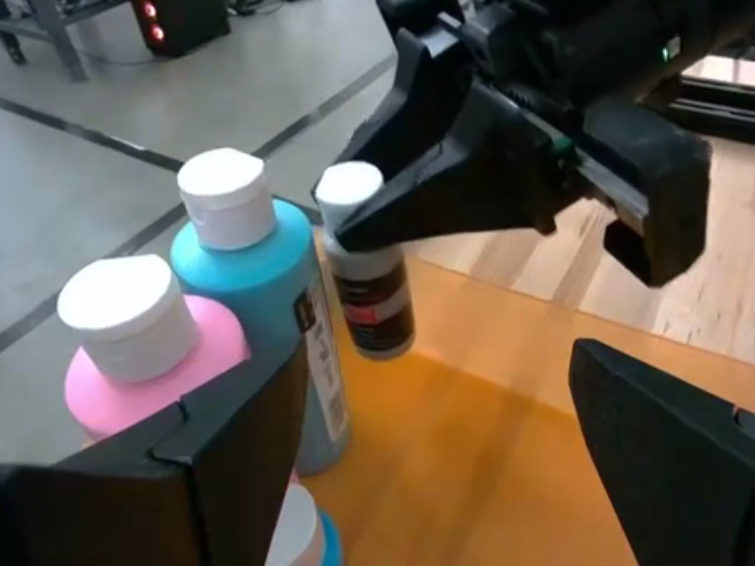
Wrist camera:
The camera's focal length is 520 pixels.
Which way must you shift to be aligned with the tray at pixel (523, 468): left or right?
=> Right.
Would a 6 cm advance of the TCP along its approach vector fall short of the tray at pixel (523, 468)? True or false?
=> True.
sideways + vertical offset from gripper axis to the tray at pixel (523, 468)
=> 5.3 cm to the right; 12.0 cm down.
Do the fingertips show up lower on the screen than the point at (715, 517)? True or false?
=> False.
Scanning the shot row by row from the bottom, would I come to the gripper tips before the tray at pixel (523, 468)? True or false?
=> False.
